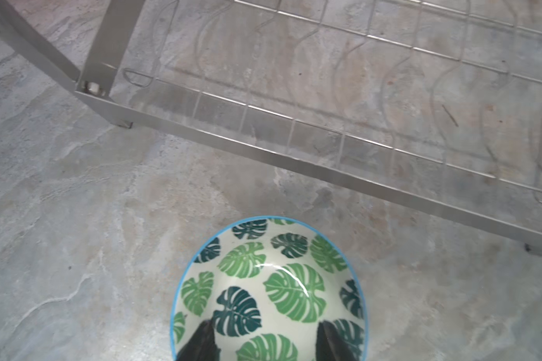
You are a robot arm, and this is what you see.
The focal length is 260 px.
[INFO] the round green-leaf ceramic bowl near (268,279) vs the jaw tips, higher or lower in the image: higher
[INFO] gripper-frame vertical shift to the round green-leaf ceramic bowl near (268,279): 7 centimetres down
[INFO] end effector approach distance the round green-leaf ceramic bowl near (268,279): 10 centimetres
